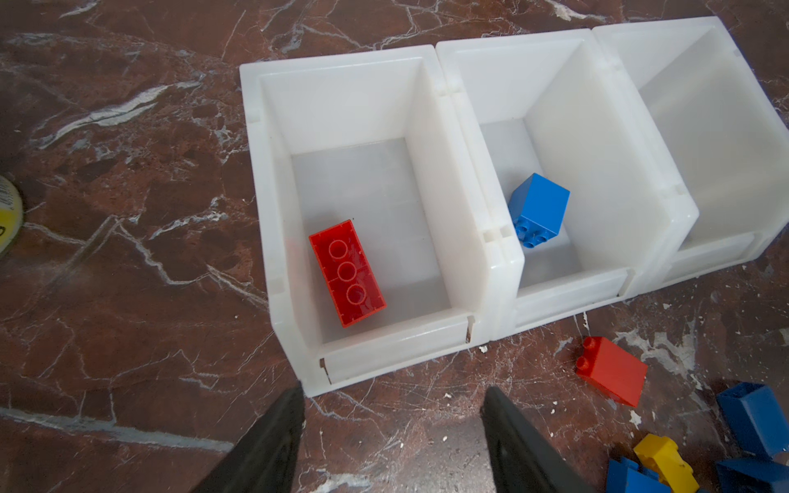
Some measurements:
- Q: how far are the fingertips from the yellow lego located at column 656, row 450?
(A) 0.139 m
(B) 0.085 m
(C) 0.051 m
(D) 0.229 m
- D
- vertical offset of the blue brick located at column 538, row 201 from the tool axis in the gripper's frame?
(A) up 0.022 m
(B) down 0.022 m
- A
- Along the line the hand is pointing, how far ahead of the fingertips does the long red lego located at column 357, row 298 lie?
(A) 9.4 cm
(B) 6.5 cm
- A
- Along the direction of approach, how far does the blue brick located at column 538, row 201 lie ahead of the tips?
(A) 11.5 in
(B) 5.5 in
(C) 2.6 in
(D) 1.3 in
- B
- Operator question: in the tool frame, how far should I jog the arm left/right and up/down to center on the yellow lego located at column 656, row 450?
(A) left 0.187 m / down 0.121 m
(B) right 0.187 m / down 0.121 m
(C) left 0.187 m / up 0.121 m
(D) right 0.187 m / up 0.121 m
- B
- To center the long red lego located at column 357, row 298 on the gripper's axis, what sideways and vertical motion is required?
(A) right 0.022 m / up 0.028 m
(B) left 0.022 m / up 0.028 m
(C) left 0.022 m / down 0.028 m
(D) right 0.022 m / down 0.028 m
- C
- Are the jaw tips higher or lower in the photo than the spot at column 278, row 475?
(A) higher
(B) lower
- A
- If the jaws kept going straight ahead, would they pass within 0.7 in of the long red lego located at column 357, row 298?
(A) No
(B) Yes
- A
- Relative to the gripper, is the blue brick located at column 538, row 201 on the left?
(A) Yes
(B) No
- B
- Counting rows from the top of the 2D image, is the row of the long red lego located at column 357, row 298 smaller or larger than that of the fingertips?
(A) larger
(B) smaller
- B
